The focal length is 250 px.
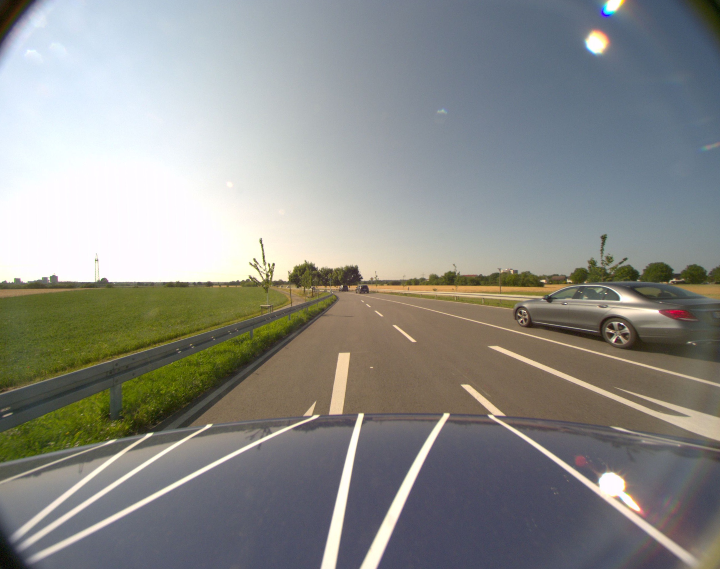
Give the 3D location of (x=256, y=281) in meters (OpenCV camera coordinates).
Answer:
(-6.71, -0.41, 16.17)

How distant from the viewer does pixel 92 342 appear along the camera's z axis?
53.0ft

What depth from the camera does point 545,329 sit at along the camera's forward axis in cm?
750

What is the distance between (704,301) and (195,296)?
83.8 m

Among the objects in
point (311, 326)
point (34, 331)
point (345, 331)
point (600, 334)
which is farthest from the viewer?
point (34, 331)

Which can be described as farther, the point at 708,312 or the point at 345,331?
the point at 345,331

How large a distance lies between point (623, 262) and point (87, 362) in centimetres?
2849

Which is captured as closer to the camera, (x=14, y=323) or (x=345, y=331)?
(x=345, y=331)

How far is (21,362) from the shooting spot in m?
12.3

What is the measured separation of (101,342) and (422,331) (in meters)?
20.3

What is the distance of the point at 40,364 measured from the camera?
11.8 meters

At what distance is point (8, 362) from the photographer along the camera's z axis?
12254 millimetres

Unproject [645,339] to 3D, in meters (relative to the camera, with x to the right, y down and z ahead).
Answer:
(5.53, 1.01, 4.93)

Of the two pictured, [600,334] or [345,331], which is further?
[345,331]

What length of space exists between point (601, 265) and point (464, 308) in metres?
7.45

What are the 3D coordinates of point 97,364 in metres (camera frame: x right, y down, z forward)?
(-13.06, 3.82, 12.53)

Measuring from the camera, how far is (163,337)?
57.9 ft

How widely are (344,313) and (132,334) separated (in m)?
16.5

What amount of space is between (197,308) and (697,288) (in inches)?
1722

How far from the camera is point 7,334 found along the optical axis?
18.4 m

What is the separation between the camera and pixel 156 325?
22542 millimetres

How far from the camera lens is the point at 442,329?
370 inches

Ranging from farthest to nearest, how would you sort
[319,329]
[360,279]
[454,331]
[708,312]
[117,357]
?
[360,279] > [117,357] > [319,329] > [454,331] > [708,312]
